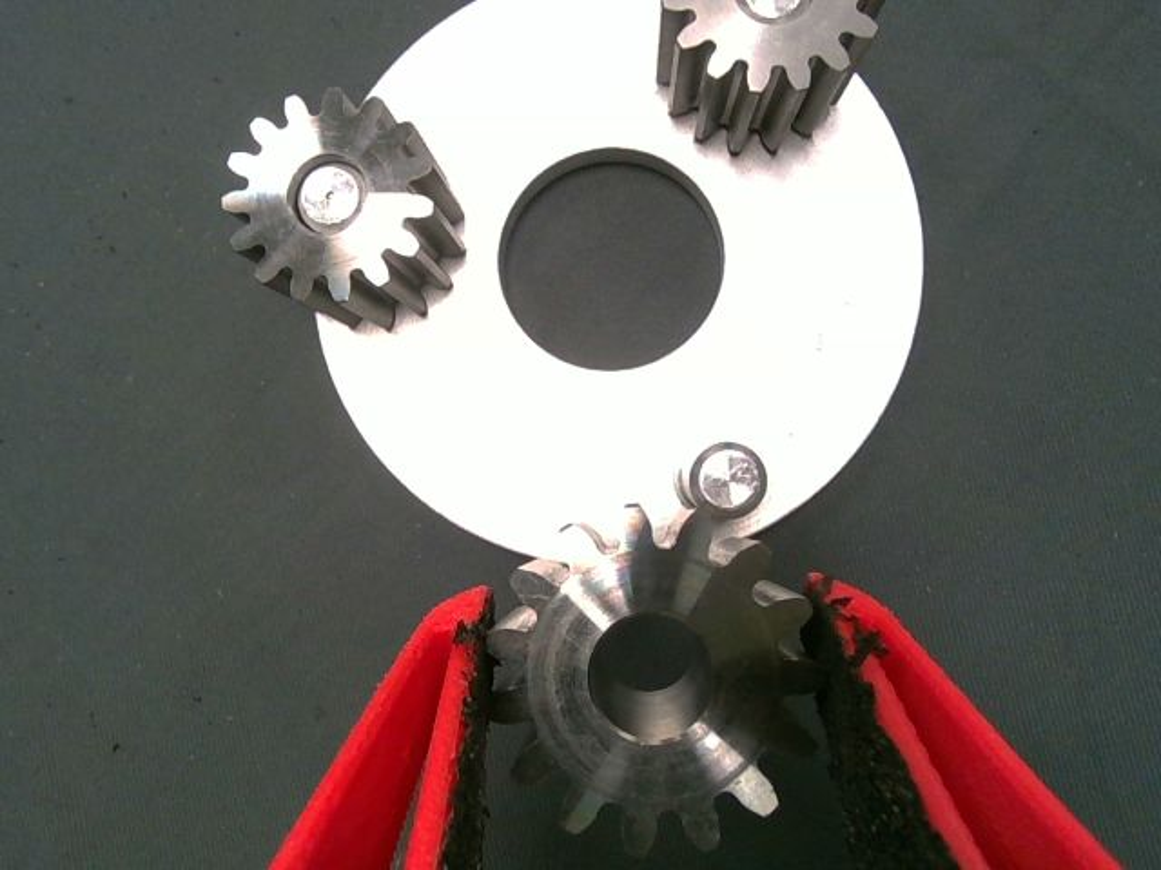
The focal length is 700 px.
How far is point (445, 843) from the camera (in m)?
0.061
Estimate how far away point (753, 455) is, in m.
0.137
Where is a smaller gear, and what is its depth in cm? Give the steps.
Pixel: (349, 207)
Opposite edges: (300, 299), (394, 120)
Apparent span = √((394 - 300)² + (299 - 120)²) = 202 px
True span ≈ 4.1 cm
Distance = focal length × true span / apparent span = 700 × 4.1 / 202 = 14.2 cm
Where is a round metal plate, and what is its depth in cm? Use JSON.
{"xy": [517, 443], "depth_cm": 15.9}
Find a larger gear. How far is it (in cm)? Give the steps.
Pixel: (650, 653)
Opposite edges: (496, 689), (817, 671)
Apparent span = √((817 - 496)² + (689 - 671)²) = 322 px
True span ≈ 3.9 cm
Distance = focal length × true span / apparent span = 700 × 3.9 / 322 = 8.5 cm
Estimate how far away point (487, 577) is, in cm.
16.4
